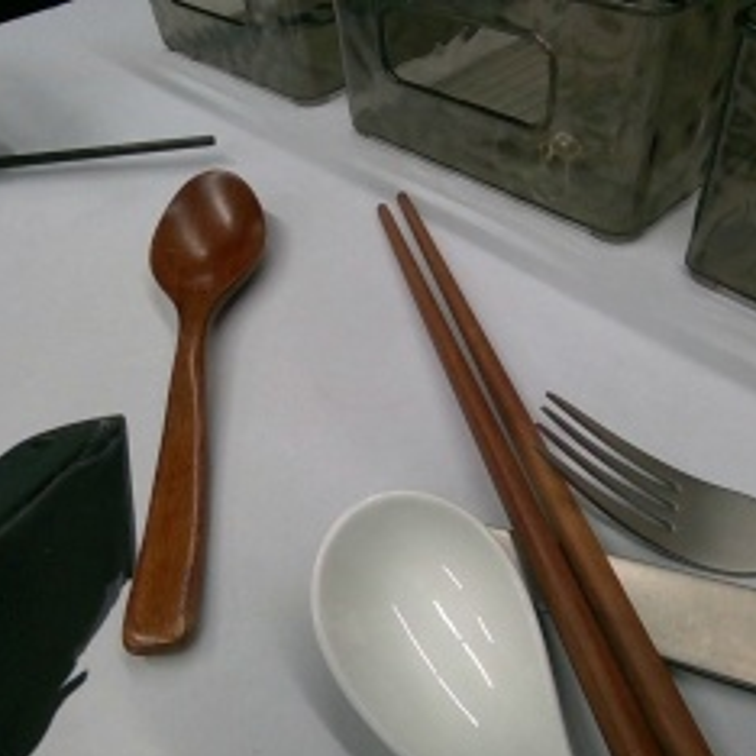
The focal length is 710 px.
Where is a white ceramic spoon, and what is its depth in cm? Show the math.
Pixel: (424, 615)
Opposite edges: (332, 668), (536, 617)
Size in pixels = sqrt((536 - 332)**2 + (668 - 617)**2) = 210 px
Physical size ~ 4.1 cm
Depth = focal length * physical size / size in pixels = 710 * 4.1 / 210 = 13.9 cm
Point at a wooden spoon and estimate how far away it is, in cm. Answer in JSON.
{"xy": [211, 231], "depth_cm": 24.1}
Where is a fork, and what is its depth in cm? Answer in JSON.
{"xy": [699, 521], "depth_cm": 16.2}
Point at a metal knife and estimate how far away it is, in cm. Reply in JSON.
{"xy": [747, 638], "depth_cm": 14.0}
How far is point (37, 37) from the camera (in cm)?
46.6
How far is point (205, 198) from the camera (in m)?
0.251
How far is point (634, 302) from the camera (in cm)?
21.8
